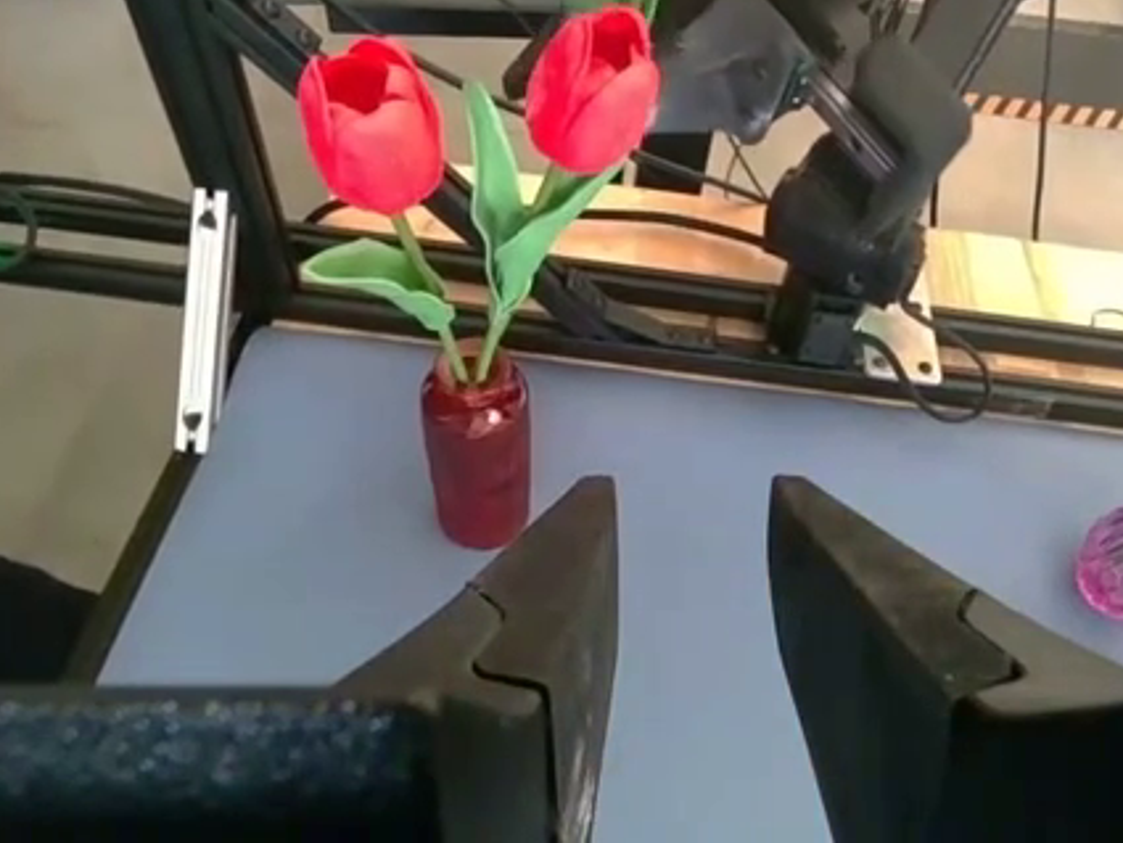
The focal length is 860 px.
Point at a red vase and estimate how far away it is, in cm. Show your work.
Pixel: (476, 418)
Endpoints: (426, 450), (529, 450)
Size in the image = 529 − 426 = 103 px
Real size ≈ 5.0 cm
Depth = focal length × real size / size in the image = 860 × 5.0 / 103 = 41.7 cm
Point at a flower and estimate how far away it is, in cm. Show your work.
Pixel: (593, 88)
Endpoints: (593, 11), (593, 173)
Size in the image = 173 − 11 = 162 px
Real size ≈ 4.4 cm
Depth = focal length × real size / size in the image = 860 × 4.4 / 162 = 23.4 cm
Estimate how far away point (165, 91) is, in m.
0.43
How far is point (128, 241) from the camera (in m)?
0.61
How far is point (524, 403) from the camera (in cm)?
41.6
